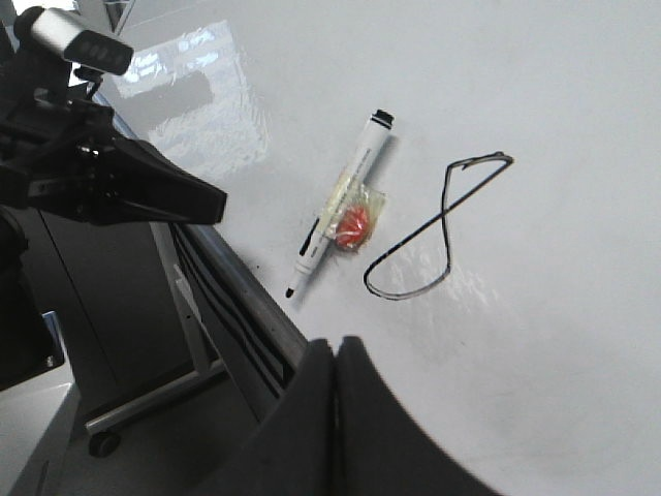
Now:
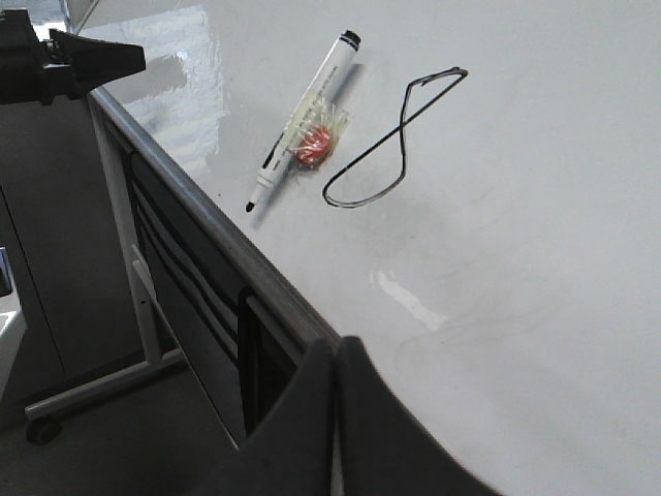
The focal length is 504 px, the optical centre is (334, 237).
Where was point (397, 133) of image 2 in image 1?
[438, 221]
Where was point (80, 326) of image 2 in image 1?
[130, 344]
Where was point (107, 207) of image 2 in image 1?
[147, 231]
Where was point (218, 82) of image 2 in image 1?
[248, 140]
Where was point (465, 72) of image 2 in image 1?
[510, 159]
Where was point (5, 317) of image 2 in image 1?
[63, 389]
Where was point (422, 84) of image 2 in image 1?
[463, 167]
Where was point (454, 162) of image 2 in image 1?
[504, 263]
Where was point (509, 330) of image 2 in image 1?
[576, 467]
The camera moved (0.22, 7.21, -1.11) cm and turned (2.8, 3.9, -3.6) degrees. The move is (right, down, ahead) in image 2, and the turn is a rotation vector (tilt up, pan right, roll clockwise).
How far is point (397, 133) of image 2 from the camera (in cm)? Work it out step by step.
Same point in image 1: (438, 221)
Lens distortion: small
Corrected for the turn = (438, 221) rotated by (-2.8, -3.9, 3.6) degrees = (403, 251)
Parallax in y = 251 - 133 = 118 px
Pixels from centre = 251 - 237 = 14 px
Depth = (focal length * move down - pixels from centre * move ahead) / parallax = (504 * 7.21 - 14 * (-1.11)) / 118 = (3633.84 - (-15.54)) / 118 = 3649.38 / 118 = 30.9 cm
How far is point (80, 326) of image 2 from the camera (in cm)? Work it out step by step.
Same point in image 1: (130, 344)
Lens distortion: small
Corrected for the turn = (130, 344) rotated by (-2.8, -3.9, 3.6) degrees = (79, 359)
Parallax in y = 359 - 326 = 33 px
Pixels from centre = 359 - 237 = 122 px
Depth = (focal length * move down - pixels from centre * move ahead) / parallax = (504 * 7.21 - 122 * (-1.11)) / 33 = (3633.84 - (-135.42)) / 33 = 3769.26 / 33 = 114.2 cm
